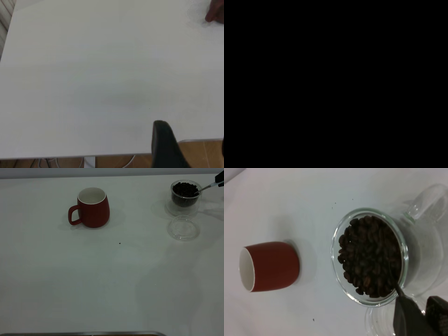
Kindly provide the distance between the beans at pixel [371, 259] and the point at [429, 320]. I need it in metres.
Straight line: 0.085 meters.
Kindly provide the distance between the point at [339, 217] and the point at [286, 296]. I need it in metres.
Straight line: 0.237 meters.
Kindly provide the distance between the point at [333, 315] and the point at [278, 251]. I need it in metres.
Straight line: 0.150 meters.
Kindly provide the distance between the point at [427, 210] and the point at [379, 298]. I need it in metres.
Straight line: 0.103 meters.
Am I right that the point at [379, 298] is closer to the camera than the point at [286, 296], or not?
yes
